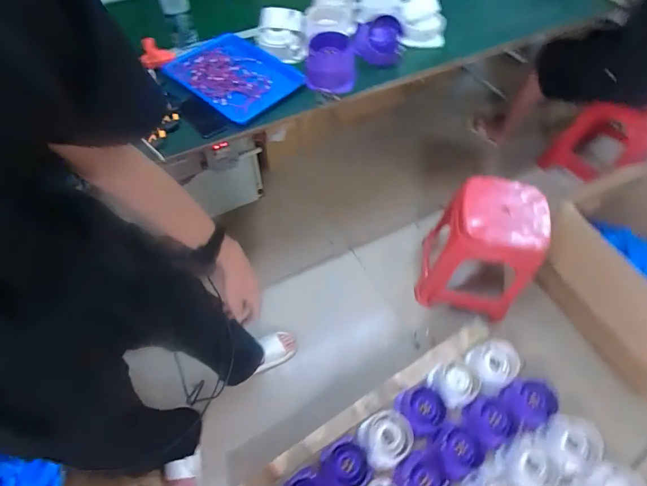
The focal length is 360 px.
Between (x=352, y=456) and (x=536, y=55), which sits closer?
(x=352, y=456)

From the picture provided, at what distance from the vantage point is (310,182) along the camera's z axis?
1647 millimetres

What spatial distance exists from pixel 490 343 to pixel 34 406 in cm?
114.4

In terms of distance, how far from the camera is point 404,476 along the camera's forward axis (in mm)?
983

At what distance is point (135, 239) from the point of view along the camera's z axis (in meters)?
0.47

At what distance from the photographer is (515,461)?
100.8 centimetres

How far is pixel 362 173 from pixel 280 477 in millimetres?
1223

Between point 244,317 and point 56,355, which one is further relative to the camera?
point 244,317

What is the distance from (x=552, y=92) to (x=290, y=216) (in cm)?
141.0

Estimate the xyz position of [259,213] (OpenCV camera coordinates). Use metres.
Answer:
(-0.282, -0.128, 1.603)

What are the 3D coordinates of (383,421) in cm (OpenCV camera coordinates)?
(17.6, 52.0, 106.3)

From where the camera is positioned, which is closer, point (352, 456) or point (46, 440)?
point (46, 440)

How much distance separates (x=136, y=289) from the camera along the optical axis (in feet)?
1.72

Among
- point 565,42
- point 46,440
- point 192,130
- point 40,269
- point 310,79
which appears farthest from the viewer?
point 565,42

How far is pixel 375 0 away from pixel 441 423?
130.3cm

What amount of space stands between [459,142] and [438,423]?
1.49 metres

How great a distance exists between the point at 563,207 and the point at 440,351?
628mm

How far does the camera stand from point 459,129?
2.01 m

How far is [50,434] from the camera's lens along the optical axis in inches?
20.28

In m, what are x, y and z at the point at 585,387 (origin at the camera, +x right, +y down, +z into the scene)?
(0.873, 0.480, 1.213)

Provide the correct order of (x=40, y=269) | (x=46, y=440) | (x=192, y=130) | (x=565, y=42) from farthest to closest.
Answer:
1. (x=565, y=42)
2. (x=192, y=130)
3. (x=46, y=440)
4. (x=40, y=269)

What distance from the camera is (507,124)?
1847 millimetres

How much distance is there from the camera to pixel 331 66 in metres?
0.98
